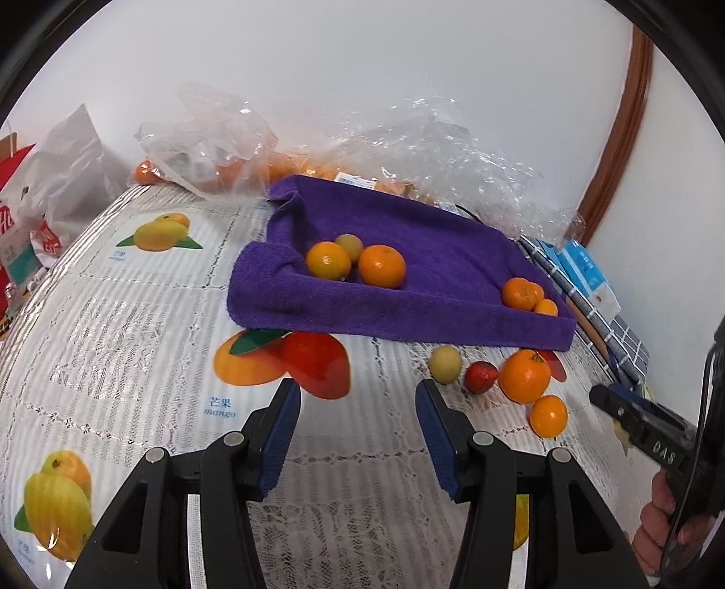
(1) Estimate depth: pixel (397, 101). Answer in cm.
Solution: 36.5 centimetres
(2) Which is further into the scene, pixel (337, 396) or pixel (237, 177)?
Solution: pixel (237, 177)
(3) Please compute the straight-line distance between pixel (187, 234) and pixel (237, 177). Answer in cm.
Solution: 8.5 centimetres
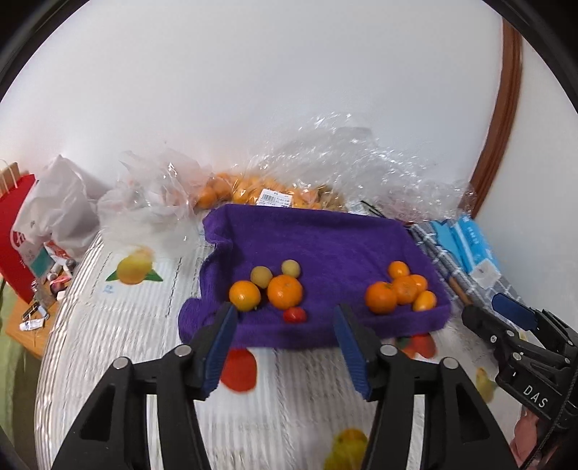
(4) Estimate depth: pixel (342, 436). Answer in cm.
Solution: 15.4 centimetres
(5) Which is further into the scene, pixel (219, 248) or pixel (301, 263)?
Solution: pixel (301, 263)
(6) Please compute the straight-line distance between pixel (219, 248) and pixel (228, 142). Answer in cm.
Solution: 27.3 centimetres
